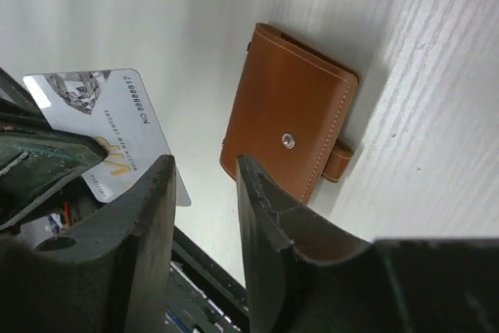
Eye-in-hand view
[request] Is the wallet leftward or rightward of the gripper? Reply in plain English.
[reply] Measured against the claw, the wallet lies right.
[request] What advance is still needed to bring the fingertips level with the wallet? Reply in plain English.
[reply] The remaining forward travel before the fingers are even with the wallet is 79 mm.
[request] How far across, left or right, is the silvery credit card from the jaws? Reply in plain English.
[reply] The sideways correction needed to align the end effector with the silvery credit card is 46 mm to the left.
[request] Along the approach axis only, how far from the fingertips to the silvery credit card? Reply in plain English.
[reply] Looking down the gripper's axis, the fingertips are behind the silvery credit card by 33 mm.
